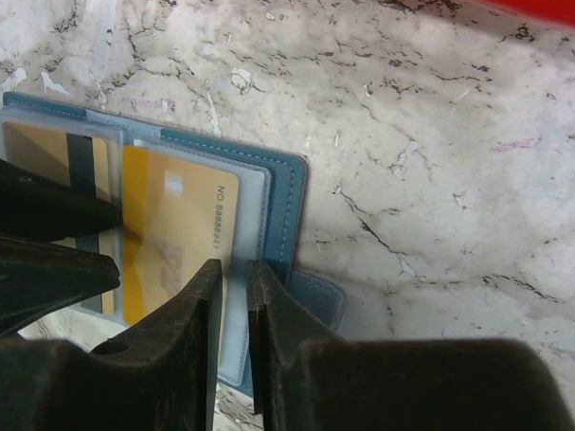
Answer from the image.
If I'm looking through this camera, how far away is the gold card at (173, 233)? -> 16.1 centimeters
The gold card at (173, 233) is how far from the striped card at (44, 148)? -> 7.3 centimeters
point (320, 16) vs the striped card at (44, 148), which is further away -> the striped card at (44, 148)
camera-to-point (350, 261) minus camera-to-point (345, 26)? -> 2.2 centimeters
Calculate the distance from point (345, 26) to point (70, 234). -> 13.3 centimeters
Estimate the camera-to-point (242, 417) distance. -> 18.6 centimeters
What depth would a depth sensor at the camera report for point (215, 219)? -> 15.3 centimeters
